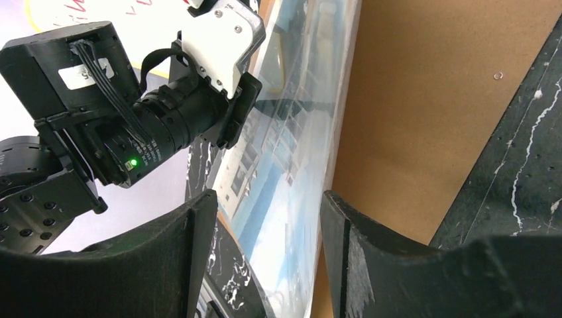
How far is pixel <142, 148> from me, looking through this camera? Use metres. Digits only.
0.22
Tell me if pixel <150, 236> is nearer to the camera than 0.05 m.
no
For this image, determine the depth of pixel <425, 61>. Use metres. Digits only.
0.21
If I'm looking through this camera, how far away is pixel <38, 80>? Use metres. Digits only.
0.18
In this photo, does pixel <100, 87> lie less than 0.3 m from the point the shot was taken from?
yes
